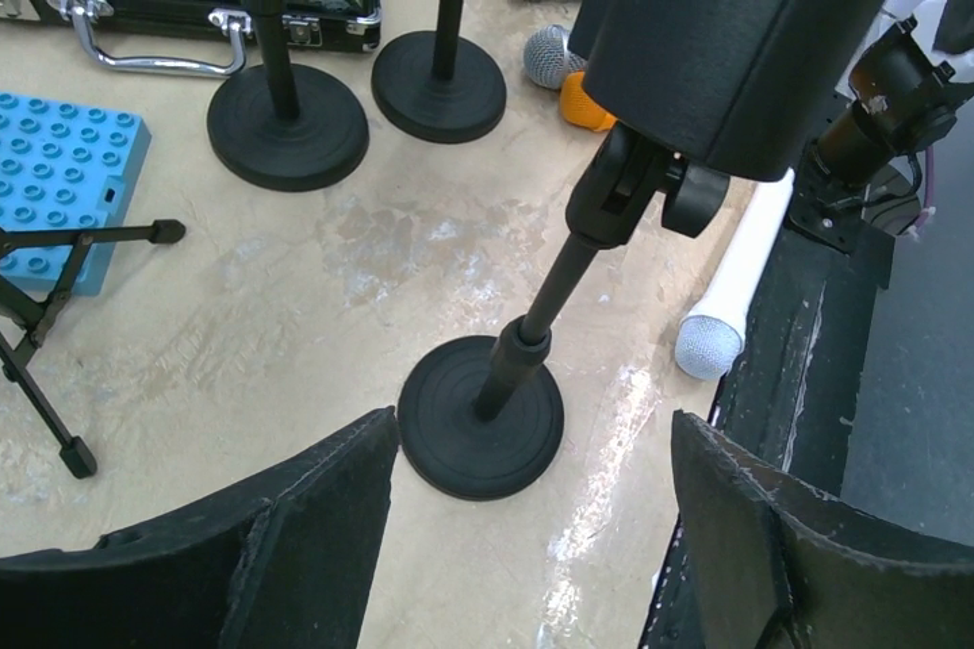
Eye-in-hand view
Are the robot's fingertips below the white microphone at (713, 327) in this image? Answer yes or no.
yes
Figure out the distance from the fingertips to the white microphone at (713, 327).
~291 millimetres
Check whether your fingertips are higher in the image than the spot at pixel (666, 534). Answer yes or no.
yes
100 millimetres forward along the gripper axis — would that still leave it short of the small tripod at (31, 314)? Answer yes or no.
yes
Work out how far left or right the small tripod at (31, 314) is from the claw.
284 millimetres left
